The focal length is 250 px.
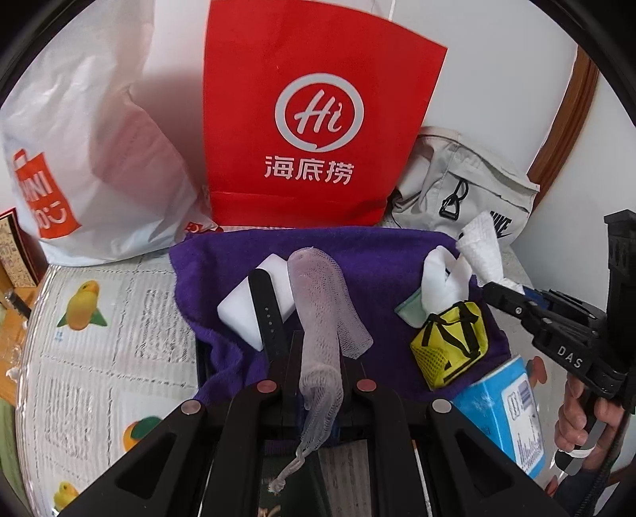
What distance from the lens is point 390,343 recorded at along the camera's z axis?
240 mm

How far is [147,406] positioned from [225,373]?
3.52 inches

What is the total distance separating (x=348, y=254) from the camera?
0.295 meters

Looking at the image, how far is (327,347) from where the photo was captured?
89mm

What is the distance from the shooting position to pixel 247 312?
7.71 inches

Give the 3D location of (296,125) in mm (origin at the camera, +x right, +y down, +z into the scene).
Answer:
(-17, -146, 203)

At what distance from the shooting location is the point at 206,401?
0.144 meters

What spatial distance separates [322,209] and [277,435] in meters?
0.264

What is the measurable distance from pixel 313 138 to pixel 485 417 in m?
0.322

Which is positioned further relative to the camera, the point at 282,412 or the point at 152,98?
the point at 152,98

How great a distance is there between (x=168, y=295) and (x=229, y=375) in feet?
0.388

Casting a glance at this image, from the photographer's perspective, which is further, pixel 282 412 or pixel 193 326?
pixel 193 326

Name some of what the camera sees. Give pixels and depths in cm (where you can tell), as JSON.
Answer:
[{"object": "grey mesh pouch", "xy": [318, 302]}, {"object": "black strap", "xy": [268, 314], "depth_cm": 19.6}, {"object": "purple towel", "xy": [381, 271], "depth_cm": 29.7}, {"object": "blue packet", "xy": [505, 410]}, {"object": "small yellow mesh bag", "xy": [449, 342]}, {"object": "fruit-print cover", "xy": [99, 342]}]

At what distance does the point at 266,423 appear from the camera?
0.064 m

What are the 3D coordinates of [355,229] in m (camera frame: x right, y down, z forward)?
(0.049, -0.055, 0.284)

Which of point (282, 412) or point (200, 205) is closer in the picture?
point (282, 412)

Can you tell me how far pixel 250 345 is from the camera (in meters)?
0.207

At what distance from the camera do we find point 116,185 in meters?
0.144
